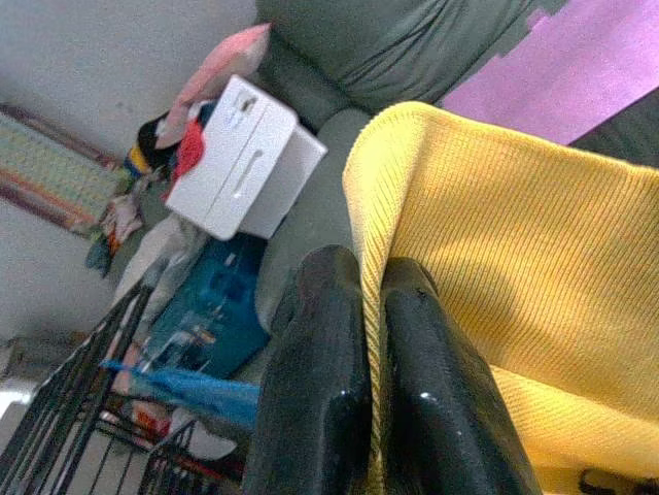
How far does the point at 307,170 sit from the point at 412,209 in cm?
100.8

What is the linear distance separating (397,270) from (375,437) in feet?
0.098

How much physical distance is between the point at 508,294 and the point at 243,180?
961mm

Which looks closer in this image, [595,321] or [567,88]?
[595,321]

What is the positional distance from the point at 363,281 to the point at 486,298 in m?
0.041

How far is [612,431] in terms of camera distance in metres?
0.096

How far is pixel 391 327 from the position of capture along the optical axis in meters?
0.067

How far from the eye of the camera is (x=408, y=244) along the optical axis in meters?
0.093

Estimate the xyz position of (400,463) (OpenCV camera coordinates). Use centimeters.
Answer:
(1.0, 3.2, 6.0)

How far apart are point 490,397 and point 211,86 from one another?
118.6 centimetres

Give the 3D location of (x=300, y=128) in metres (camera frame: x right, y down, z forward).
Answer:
(-0.073, -0.290, 1.033)

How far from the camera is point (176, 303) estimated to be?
1.167m

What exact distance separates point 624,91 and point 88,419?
0.860 meters

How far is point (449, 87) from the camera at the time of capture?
1.045 meters

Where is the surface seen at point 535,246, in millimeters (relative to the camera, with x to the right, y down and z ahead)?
(48, 0, 97)

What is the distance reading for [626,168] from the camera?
88mm

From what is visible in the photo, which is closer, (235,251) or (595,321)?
(595,321)

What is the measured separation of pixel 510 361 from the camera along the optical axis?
103mm

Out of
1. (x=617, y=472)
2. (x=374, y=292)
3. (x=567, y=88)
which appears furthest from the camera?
(x=567, y=88)

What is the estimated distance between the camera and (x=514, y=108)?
75.8 cm

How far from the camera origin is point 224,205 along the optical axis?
1.022m

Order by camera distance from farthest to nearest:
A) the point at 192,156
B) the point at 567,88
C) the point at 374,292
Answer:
the point at 192,156, the point at 567,88, the point at 374,292

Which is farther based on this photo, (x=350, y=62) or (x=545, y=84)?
(x=350, y=62)
